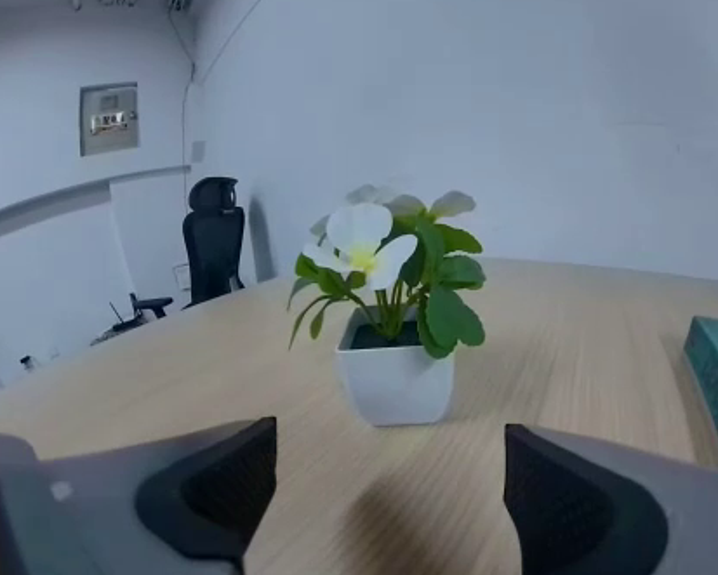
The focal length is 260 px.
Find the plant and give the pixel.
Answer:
[393,282]

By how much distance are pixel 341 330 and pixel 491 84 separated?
24.93 inches

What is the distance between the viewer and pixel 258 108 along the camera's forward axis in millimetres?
1151

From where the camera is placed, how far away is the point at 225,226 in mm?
1273

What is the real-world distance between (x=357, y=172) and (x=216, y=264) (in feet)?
2.85

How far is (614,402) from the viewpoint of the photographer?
0.415 ft

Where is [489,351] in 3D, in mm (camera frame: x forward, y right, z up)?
(223, 121, -60)

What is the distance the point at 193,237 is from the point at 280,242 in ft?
1.35

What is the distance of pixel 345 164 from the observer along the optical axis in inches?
34.17

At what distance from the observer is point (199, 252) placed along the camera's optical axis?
44.91 inches

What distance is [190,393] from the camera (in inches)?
9.07

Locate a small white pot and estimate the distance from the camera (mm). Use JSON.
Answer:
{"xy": [393, 381], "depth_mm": 144}

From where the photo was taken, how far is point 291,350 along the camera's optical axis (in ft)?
0.95

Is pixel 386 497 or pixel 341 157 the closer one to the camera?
pixel 386 497

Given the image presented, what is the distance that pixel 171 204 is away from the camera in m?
1.82

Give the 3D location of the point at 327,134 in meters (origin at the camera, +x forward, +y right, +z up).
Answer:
(0.884, -0.120, 0.550)

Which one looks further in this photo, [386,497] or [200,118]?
[200,118]

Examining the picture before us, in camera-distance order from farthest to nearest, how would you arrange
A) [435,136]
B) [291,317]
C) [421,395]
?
[435,136] → [291,317] → [421,395]

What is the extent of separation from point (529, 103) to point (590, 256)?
0.36 meters
